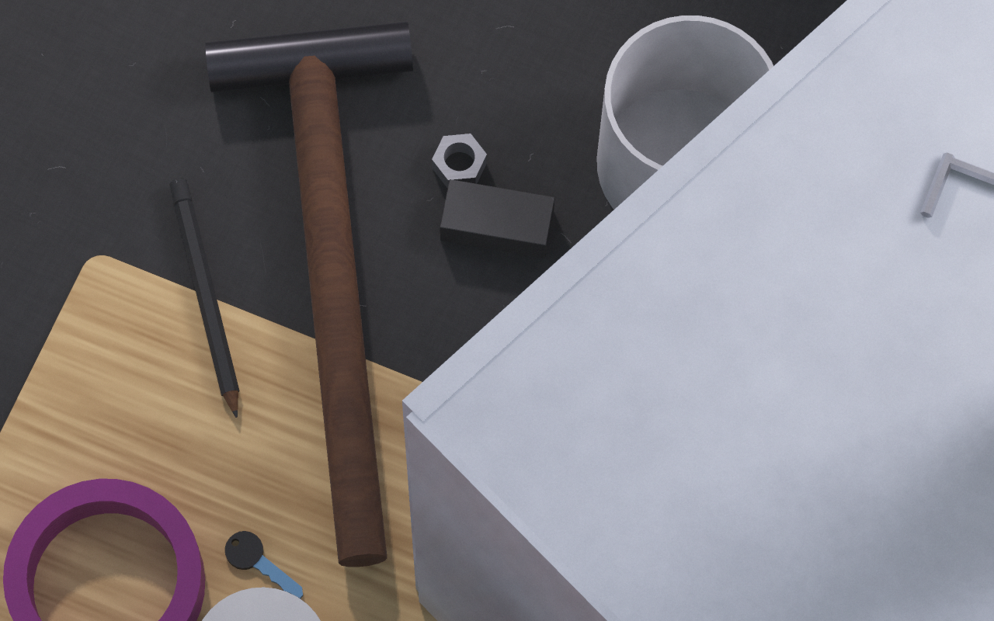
distance between the pencil @ [205, 293] and the block @ [497, 218] (feet)	0.5
3D distance between the nut @ [459, 146] and the hammer @ [328, 243] (feet)	0.3
the pencil @ [205, 293] camera distance (feet)	4.8
pixel [963, 566] → pixel [820, 537] length (feet)	0.2
distance camera to the nut @ [459, 146] (feet)	4.9
measured depth of the hammer @ [328, 243] (feet)	4.8
far object pixel [305, 178] vs pixel [820, 537]	pixel [305, 178]
